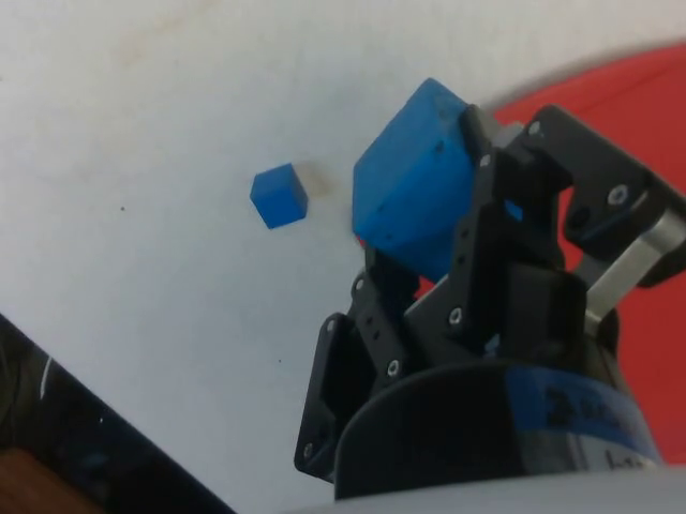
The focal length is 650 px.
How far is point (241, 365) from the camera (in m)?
0.575
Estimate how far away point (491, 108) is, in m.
0.416
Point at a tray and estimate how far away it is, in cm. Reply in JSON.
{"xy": [634, 119], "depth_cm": 41.1}
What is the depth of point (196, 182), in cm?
46.3
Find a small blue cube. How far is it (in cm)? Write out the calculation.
Pixel: (279, 196)
Edges: (269, 170), (288, 223)
Apparent span = sqrt((288 - 269)^2 + (223 - 170)^2) = 56 px
Real span: about 3.9 cm
Depth = focal length * real span / apparent span = 650 * 3.9 / 56 = 45.3 cm
